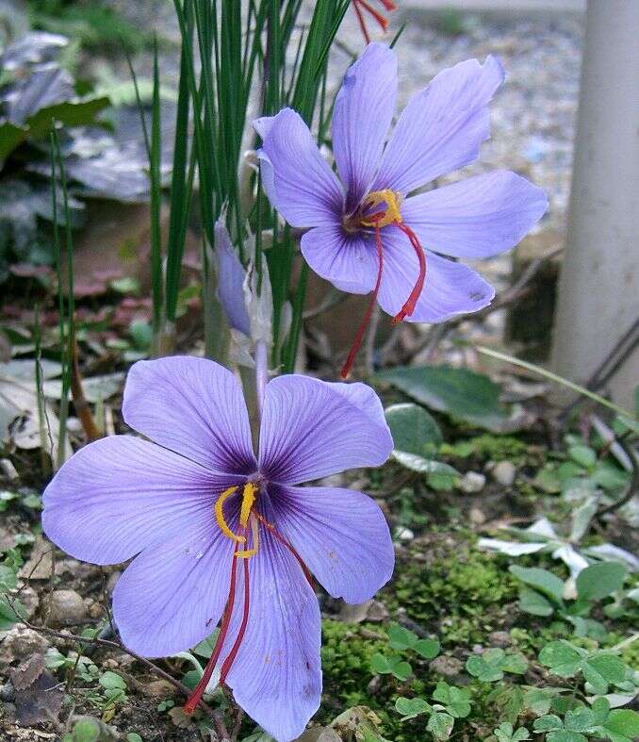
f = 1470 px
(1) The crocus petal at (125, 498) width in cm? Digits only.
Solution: 1.9
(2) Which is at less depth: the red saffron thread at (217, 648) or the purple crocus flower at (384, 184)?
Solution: red saffron thread
